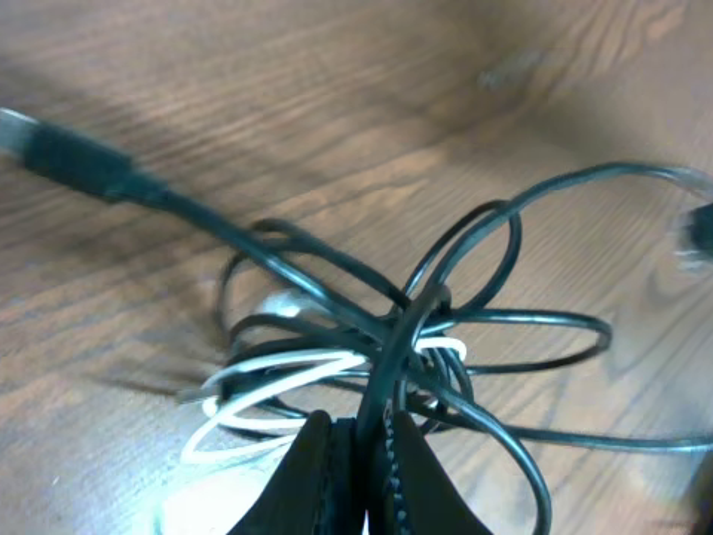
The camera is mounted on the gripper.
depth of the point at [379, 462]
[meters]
0.079 meters
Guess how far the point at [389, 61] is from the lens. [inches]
13.5 inches
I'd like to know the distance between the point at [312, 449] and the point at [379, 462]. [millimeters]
12 millimeters
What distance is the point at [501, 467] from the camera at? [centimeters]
32.7 centimeters
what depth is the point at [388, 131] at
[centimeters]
33.2 centimeters
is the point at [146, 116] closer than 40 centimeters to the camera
yes
